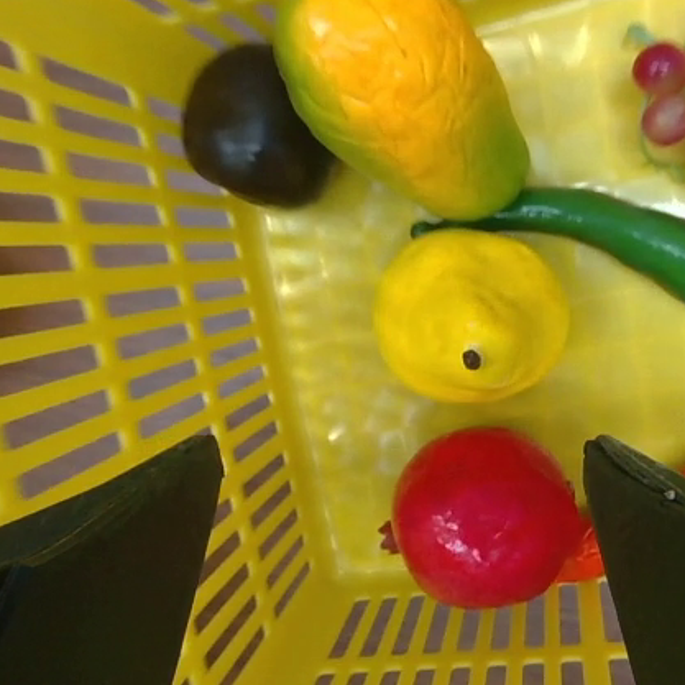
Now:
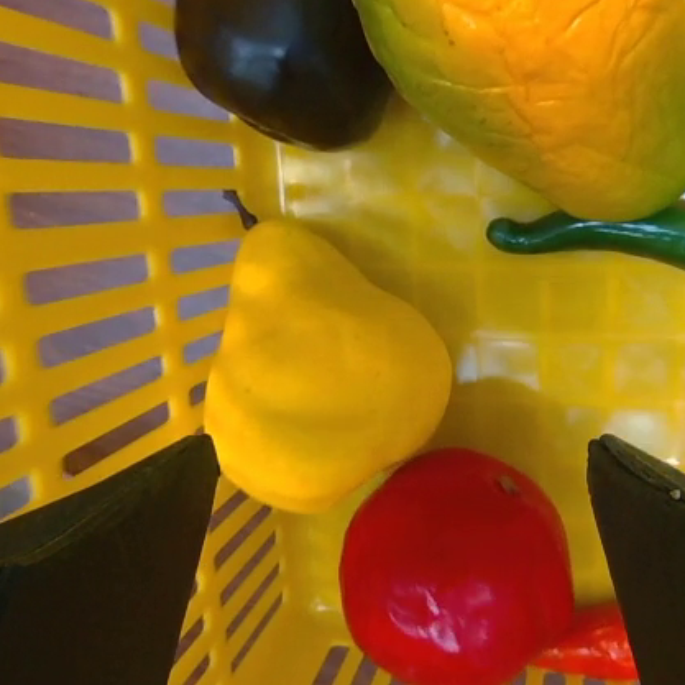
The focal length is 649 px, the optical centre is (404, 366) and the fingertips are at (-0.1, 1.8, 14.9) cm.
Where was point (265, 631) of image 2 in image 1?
[299, 589]
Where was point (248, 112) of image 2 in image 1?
[236, 188]
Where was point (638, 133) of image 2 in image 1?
[469, 168]
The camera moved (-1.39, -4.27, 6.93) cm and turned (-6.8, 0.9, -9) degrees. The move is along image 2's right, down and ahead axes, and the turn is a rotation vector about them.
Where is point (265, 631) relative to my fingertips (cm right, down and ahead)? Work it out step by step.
Match in image 1: (299, 589)
Lens distortion: small
With the camera's turn undone = (299, 589) rotated by (6.8, -0.9, 9) degrees = (265, 488)
Shift in y = 488 - 631 = -143 px
Pixels from centre = 488 - 366 = 122 px
Depth = (focal length · move down - pixels from centre · move ahead) / shift = (649 · (-4.27) - 122 · 6.93) / (-143) = (-2771.23 - 845.46) / (-143) = -3616.69 / (-143) = 25.3 cm
Right of the camera = (x - centre x) · depth / focal length = (265 - 404) · 25.3 / 649 = -5.4 cm
Down from the camera = (y - centre y) · depth / focal length = (631 - 366) · 25.3 / 649 = 10.3 cm
From the fingertips = (right, down, depth) - fingertips = (-5.4, 10.3, 25.3) - (-0.1, 1.8, 14.9) = (-5.3, 8.5, 10.4) cm
Between the fingers? no
